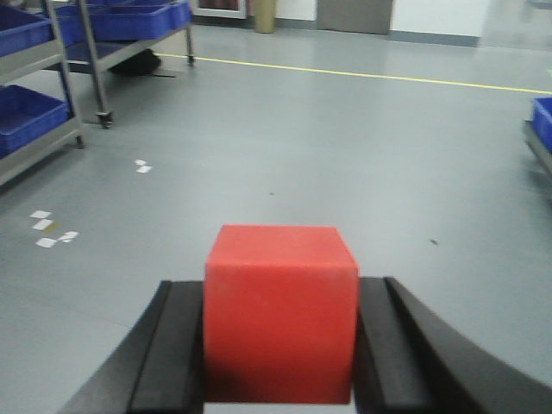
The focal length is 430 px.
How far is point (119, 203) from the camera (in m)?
1.870
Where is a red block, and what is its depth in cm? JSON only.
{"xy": [282, 282], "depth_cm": 9.7}
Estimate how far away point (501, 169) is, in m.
2.121
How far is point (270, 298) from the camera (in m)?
0.098
